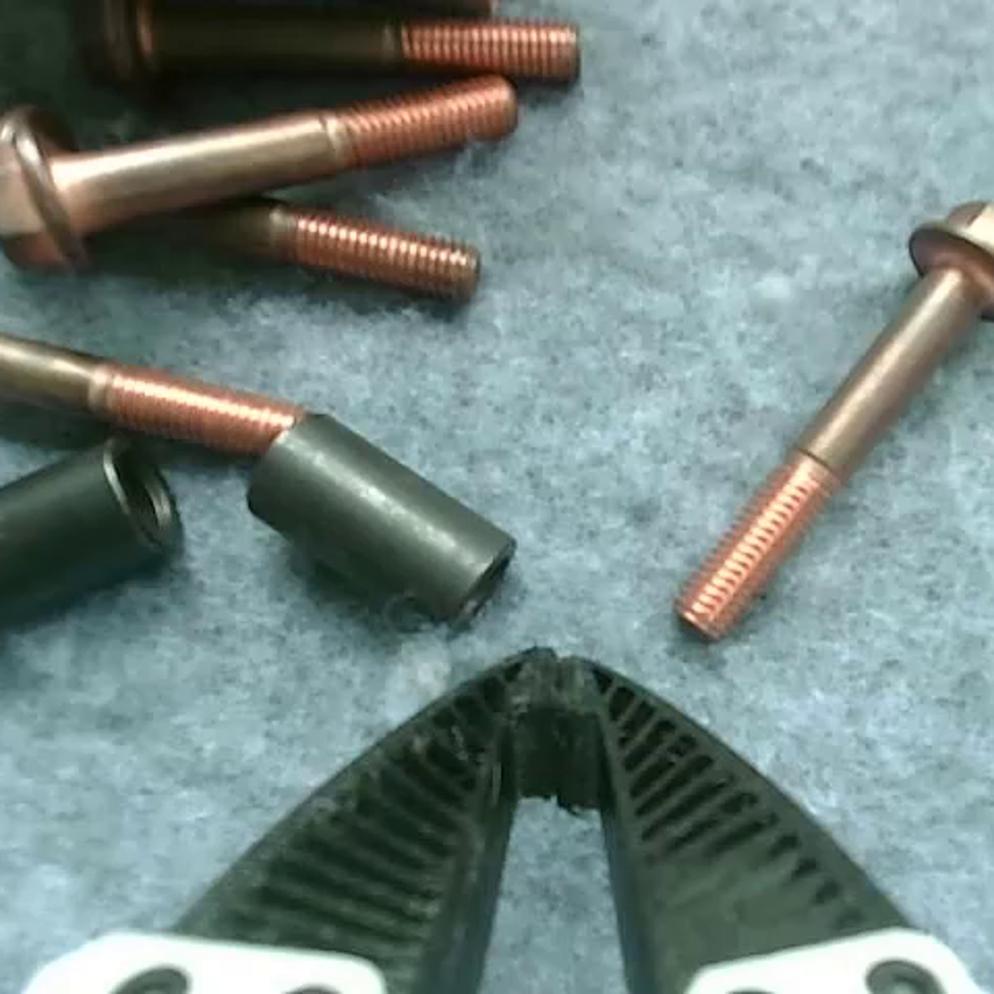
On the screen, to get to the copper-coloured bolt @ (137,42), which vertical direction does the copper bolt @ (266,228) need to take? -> Up.
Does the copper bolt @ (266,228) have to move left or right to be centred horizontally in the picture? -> Right.
